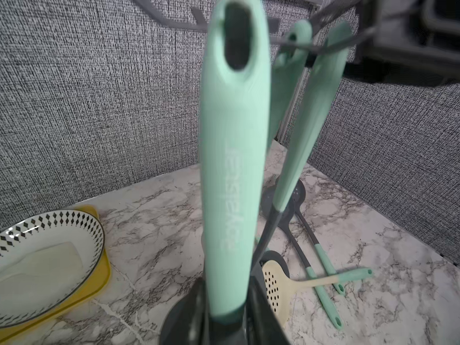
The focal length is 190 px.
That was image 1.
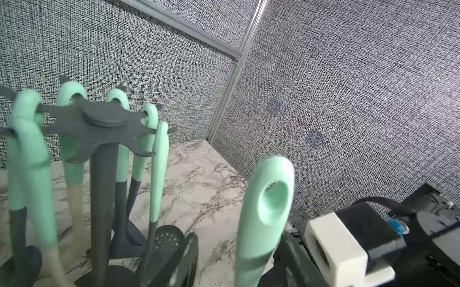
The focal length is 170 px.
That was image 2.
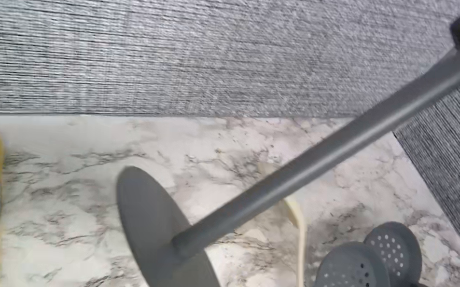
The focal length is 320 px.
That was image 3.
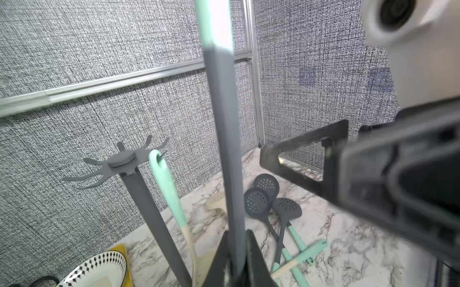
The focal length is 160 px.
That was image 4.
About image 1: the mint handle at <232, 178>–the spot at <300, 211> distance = 56.9 centimetres
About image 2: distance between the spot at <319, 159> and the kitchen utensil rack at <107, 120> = 73.5 centimetres
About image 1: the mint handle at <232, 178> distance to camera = 5.2 centimetres
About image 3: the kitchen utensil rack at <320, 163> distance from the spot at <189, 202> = 24.0 centimetres
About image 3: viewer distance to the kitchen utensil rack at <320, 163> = 22.0 centimetres
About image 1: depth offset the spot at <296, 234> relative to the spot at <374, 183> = -17.3 centimetres
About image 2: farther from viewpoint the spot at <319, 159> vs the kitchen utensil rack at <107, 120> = The spot at <319, 159>
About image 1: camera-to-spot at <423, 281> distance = 47.1 centimetres
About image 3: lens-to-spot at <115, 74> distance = 43.6 centimetres
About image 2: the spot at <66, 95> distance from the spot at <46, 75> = 45.7 centimetres
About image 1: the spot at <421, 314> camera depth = 41.4 centimetres
